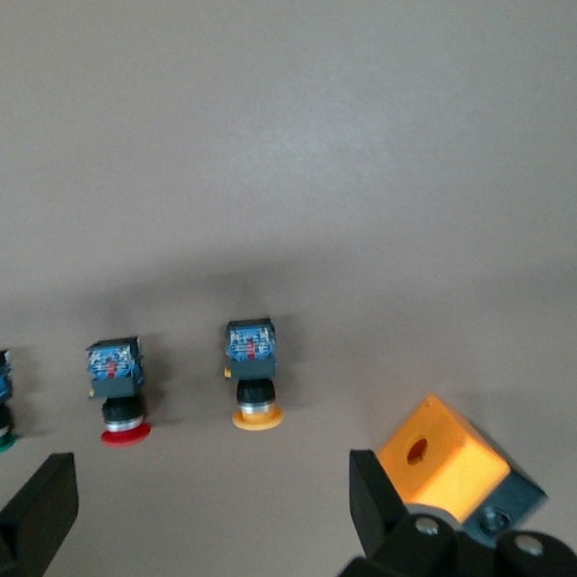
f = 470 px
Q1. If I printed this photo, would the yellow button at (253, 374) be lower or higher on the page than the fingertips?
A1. Higher.

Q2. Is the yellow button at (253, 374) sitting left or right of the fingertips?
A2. Right.

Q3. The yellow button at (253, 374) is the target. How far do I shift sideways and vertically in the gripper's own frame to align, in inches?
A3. 0.8 inches right, 0.8 inches down.

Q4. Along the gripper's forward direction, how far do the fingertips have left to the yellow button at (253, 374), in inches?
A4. 6.8 inches.

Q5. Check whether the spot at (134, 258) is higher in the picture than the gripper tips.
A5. Yes.

